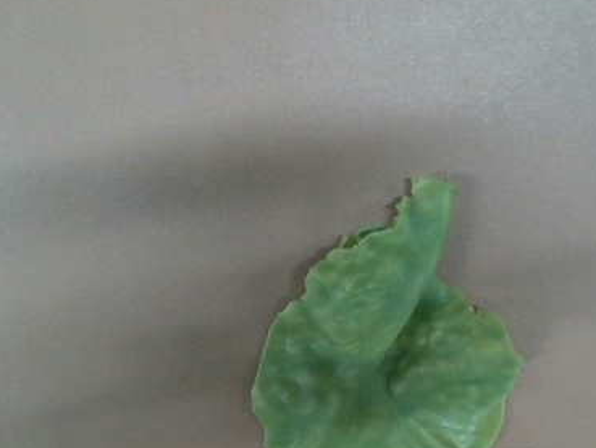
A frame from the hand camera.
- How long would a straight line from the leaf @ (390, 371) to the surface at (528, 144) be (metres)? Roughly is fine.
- Close to 0.11 m.
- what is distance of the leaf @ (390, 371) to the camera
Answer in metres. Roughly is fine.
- The depth is 0.26 m.
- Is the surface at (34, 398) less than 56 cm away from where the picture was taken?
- Yep.
